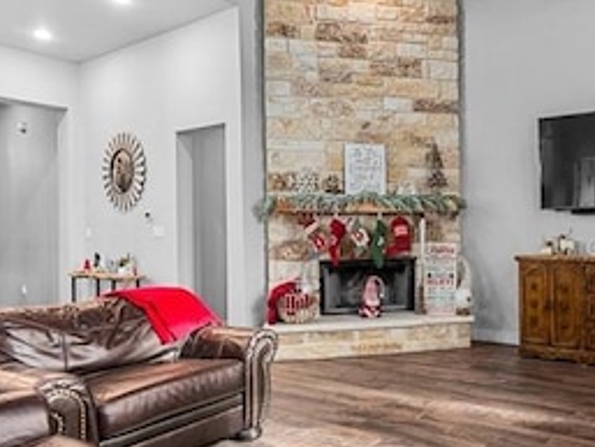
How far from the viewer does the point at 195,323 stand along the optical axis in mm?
3702

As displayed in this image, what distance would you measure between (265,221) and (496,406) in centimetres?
295

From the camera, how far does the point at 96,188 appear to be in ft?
25.0

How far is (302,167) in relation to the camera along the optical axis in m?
5.75

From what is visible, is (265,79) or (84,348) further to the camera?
(265,79)

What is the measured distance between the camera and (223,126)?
237 inches

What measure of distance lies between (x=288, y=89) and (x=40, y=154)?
13.9 ft

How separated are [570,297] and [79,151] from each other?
611 centimetres

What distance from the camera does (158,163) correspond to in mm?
6700

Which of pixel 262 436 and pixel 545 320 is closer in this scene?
pixel 262 436

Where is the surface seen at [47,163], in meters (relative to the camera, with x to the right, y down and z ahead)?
(-3.03, -0.77, 8.39)

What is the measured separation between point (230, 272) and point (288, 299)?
26.3 inches

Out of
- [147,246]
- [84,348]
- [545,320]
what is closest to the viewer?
[84,348]

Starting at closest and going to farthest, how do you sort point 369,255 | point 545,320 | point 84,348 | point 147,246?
point 84,348 < point 545,320 < point 369,255 < point 147,246

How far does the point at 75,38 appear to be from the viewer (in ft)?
22.8

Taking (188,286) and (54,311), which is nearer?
(54,311)

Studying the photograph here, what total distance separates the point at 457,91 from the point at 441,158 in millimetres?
750

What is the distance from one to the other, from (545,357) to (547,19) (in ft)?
10.7

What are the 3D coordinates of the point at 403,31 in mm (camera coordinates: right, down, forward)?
(1143, -1980, 5834)

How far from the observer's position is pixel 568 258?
4523mm

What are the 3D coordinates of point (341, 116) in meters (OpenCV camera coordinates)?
(0.50, -1.06, 5.78)

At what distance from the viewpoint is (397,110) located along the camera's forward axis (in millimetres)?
5812

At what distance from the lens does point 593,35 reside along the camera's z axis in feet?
16.2
